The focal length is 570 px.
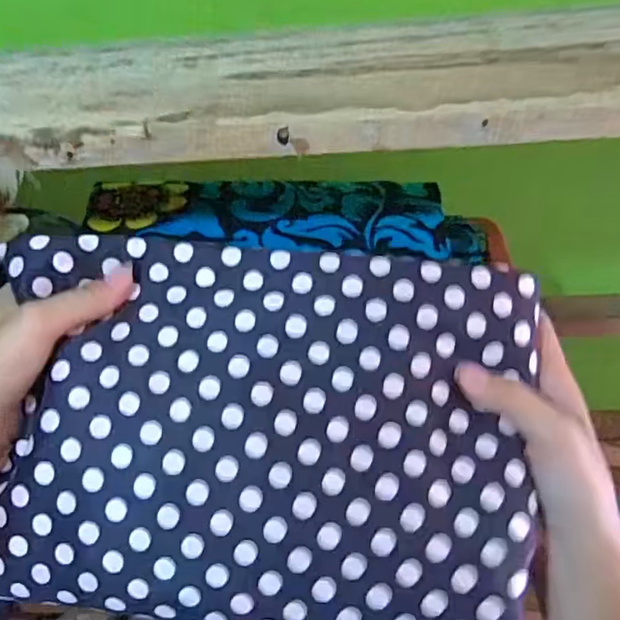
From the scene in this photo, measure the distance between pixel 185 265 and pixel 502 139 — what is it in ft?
0.527

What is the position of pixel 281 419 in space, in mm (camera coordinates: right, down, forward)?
(-14, 52, 258)

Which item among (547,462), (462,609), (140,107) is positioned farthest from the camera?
(140,107)

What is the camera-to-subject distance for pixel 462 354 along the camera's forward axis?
28.7 cm

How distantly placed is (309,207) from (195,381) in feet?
0.662

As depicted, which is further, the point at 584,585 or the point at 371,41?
the point at 371,41

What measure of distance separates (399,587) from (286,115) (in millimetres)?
224

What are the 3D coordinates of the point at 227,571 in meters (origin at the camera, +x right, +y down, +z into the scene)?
(-0.038, 0.119, 0.238)

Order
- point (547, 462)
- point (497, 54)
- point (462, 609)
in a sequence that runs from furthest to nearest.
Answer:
point (497, 54), point (547, 462), point (462, 609)

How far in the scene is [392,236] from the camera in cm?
41.5

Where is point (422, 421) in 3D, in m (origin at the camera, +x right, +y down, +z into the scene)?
(0.053, 0.054, 0.269)

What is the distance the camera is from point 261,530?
243 millimetres

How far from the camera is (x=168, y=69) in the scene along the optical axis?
1.148 feet

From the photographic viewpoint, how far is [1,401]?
0.253m

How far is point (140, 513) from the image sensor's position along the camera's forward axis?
242mm

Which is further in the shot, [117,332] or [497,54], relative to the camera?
[497,54]

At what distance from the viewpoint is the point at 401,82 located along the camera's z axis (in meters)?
0.315

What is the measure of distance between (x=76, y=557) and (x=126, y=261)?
0.148 metres

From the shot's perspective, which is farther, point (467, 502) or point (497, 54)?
point (497, 54)

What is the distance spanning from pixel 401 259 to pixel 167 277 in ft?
0.385

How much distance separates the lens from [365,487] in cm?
25.2

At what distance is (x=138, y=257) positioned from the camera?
11.53 inches

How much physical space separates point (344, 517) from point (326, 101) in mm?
199
